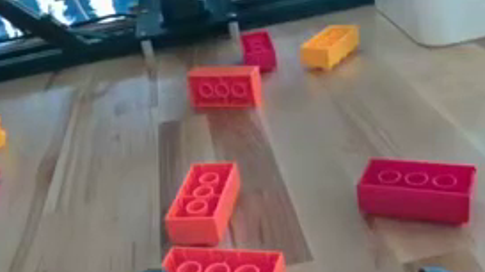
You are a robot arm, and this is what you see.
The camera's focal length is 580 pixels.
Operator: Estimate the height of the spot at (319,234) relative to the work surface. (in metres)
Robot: It's 0.000 m up.
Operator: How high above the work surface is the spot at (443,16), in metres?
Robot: Its height is 0.030 m.
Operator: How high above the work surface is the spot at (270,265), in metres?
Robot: Its height is 0.022 m.
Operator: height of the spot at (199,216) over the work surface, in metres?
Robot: It's 0.022 m up.
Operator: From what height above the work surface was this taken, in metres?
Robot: It's 0.217 m up.
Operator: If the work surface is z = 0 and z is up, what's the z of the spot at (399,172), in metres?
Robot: It's 0.024 m up.
